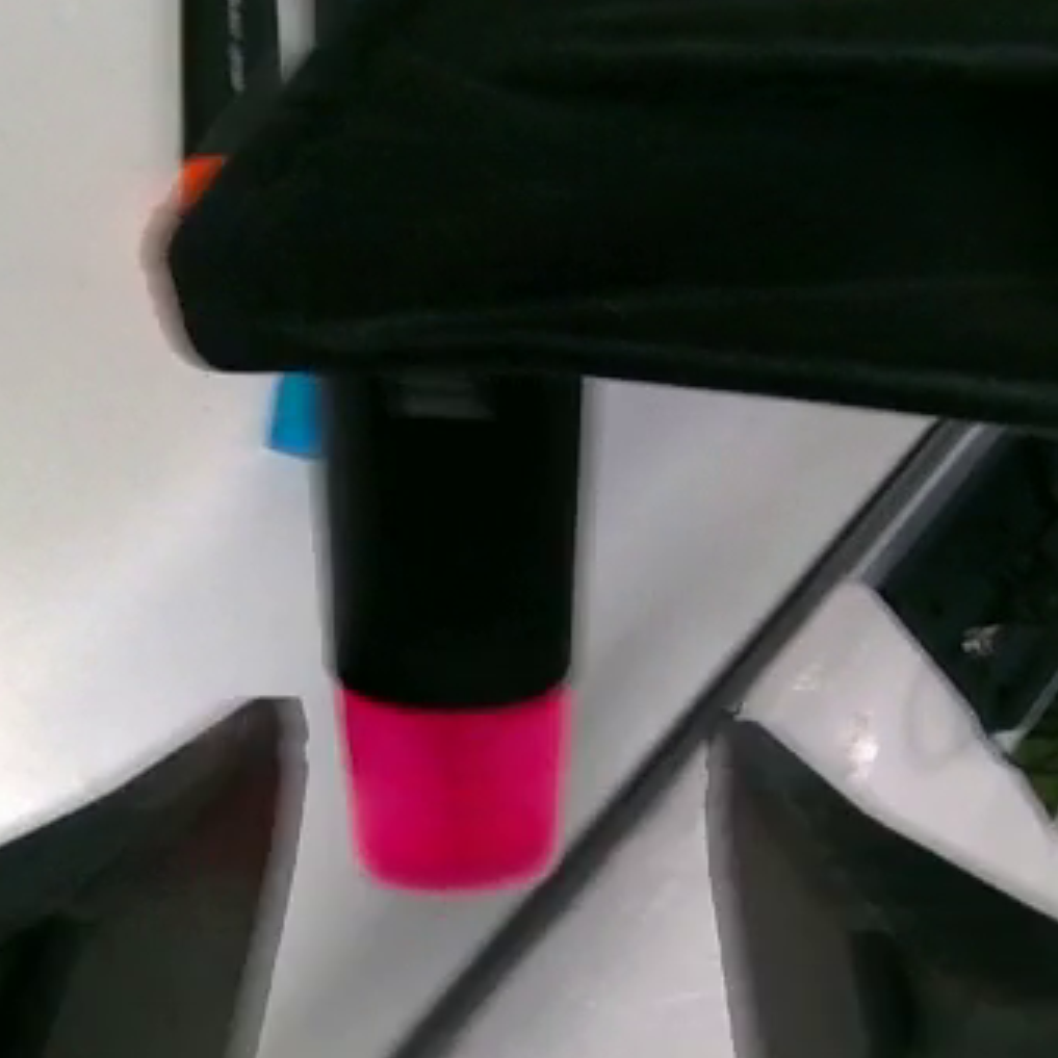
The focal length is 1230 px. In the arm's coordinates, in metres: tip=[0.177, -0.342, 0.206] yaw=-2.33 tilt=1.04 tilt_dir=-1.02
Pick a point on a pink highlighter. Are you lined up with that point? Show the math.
Pink highlighter: pixel (447, 594)
Spot straight below the gripper: (496, 738)
Error right in the picture ≈ -0.014 m
Error up in the picture ≈ 0.016 m
Picture right, in the arm's axes = (cos(yaw), sin(yaw)) = (cos(-2.33), sin(-2.33)) = (-0.688, -0.725)
Picture up, in the arm's axes = (-sin(yaw), cos(yaw)) = (0.725, -0.688)
Move = error right × picture right + error up × picture up = -0.014 × (-0.688, -0.725) + 0.016 × (0.725, -0.688) = (0.021, -0.001) m
Target = tip + move = (0.177, -0.342) + (0.021, -0.001) = (0.198, -0.343) m
Distance to move = √(0.021² + (-0.001)²) = 0.021 m
Lined up (within 0.02 m)? 0.021 ≥ 0.02, so no
